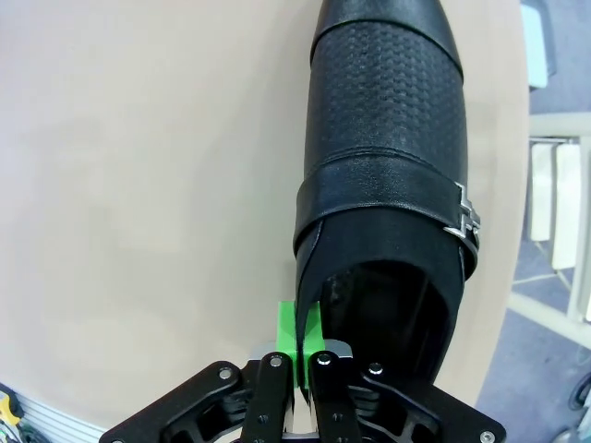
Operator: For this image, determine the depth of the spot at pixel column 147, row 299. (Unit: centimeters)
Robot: 23.1
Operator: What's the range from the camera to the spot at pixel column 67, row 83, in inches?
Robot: 7.7
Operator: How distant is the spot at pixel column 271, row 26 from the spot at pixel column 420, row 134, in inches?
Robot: 4.7
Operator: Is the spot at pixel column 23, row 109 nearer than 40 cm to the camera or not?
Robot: yes
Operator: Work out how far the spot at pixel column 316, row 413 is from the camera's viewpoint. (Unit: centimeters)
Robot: 8.1
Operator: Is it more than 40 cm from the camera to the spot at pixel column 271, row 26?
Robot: no
